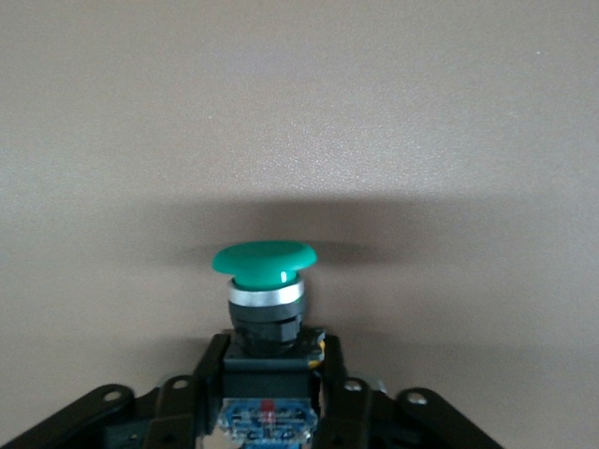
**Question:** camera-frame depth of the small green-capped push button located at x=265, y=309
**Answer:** 0.13 m

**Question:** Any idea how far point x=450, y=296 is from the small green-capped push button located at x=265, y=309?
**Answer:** 0.08 m

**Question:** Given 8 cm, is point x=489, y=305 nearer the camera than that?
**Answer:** Nope

